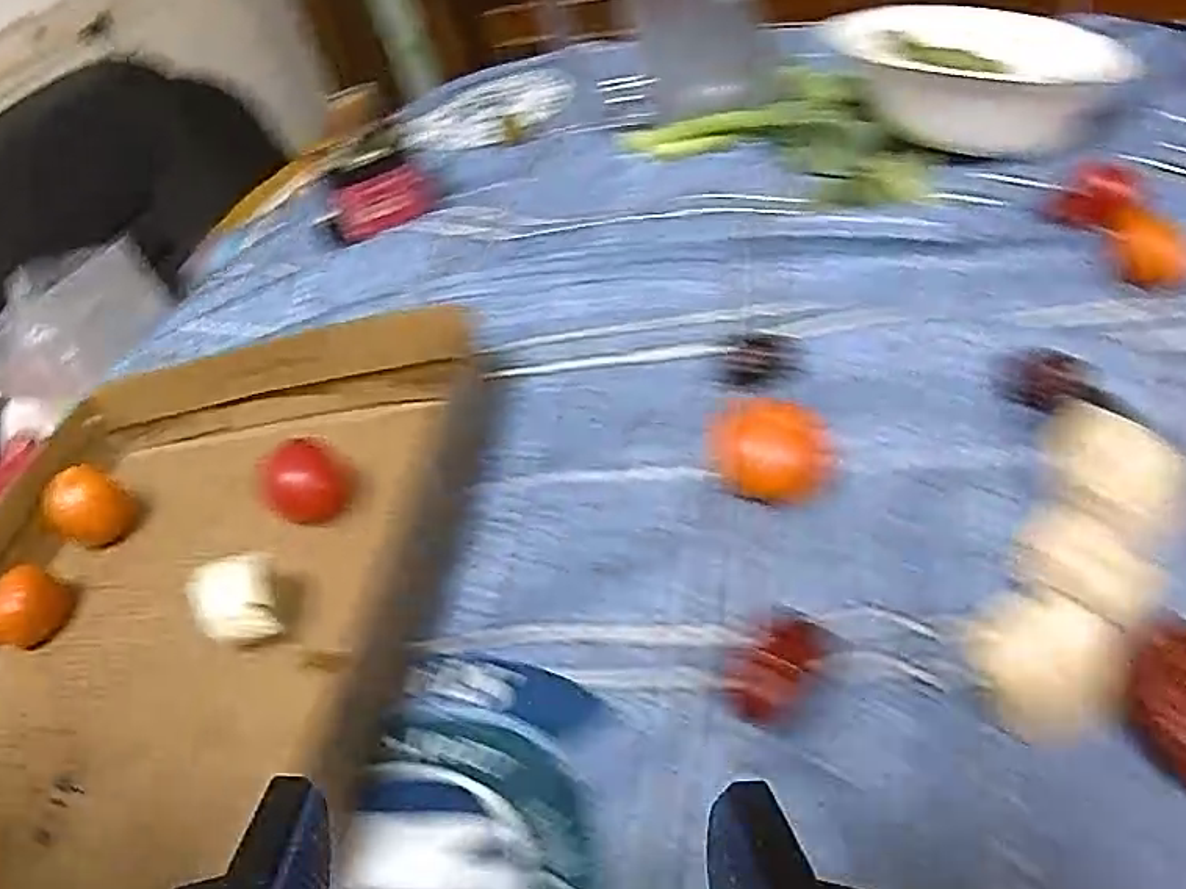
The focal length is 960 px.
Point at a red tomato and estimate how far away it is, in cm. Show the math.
Position in the image: (305, 478)
Edge pixels: (273, 449), (340, 515)
Apparent span = sqrt((340 - 273)**2 + (515 - 449)**2) = 94 px
Real span ~ 3.4 cm
Depth = focal length * real span / apparent span = 960 * 3.4 / 94 = 34.7 cm
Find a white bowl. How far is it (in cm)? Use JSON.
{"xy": [991, 75], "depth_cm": 34.8}
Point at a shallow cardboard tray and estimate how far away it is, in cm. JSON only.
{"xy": [435, 475], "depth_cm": 30.5}
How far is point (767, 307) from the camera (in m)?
0.357
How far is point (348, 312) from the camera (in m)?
0.448
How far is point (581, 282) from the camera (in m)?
0.411
